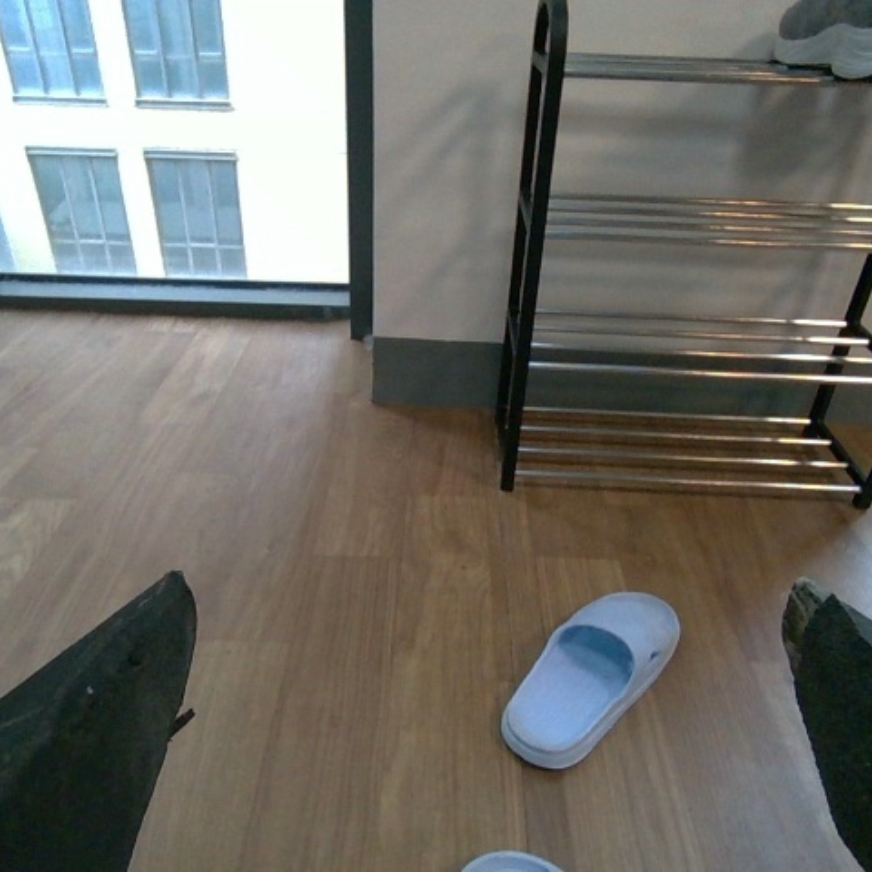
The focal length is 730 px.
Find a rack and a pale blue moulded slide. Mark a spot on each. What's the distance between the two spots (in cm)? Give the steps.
Rack: at (556, 445), depth ~ 107.0 cm
Pale blue moulded slide: at (609, 653), depth ~ 71.3 cm
Offset in the image plane ~ 20.5 cm
Depth offset = 107.0 - 71.3 = 35.7 cm
Straight-line distance = sqrt(offset in the image plane**2 + depth offset**2) = sqrt(20.5**2 + 35.7**2) = 41.2 cm
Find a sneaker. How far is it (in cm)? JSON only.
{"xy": [856, 37], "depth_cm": 64.5}
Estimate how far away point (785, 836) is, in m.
0.591
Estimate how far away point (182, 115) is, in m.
1.639
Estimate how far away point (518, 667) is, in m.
0.733
